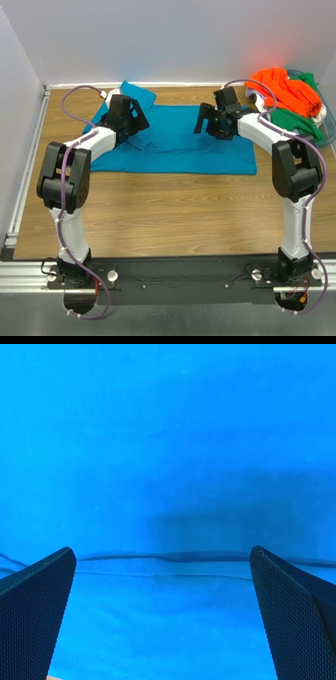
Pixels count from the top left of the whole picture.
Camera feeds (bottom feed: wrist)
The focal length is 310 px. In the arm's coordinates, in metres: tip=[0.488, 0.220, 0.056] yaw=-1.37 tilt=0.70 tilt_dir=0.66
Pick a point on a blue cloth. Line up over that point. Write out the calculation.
Blue cloth: pixel (174, 449)
Spot straight below the gripper: (186, 532)
Offset right in the image ≈ -0.007 m
Offset up in the image ≈ 0.049 m
Image right, in the arm's axes = (cos(yaw), sin(yaw)) = (cos(-1.37), sin(-1.37)) = (0.199, -0.980)
Image up, in the arm's axes = (-sin(yaw), cos(yaw)) = (0.980, 0.199)
Move = offset right × image right + offset up × image up = -0.007 × (0.199, -0.980) + 0.049 × (0.980, 0.199) = (0.047, 0.017) m
Goal = tip + move = (0.488, 0.220) + (0.047, 0.017) = (0.535, 0.237) m
Distance to move = √(0.047² + 0.017²) = 0.050 m
Lined up already (within 0.02 m)? 0.050 ≥ 0.02, so no
